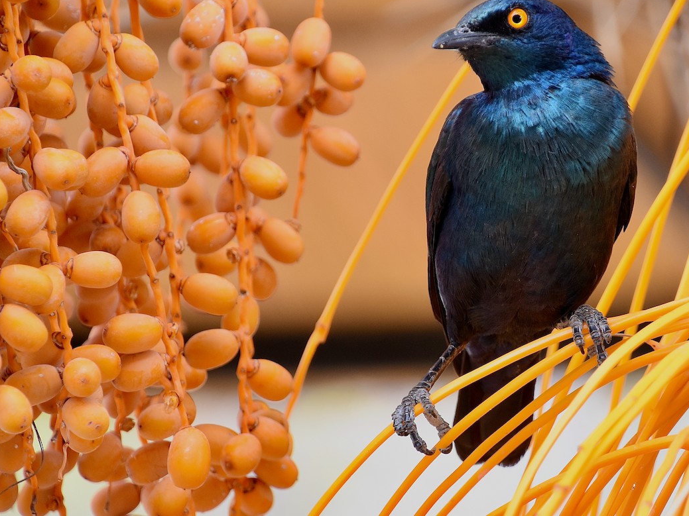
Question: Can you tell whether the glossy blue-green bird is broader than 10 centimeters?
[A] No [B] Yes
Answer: A

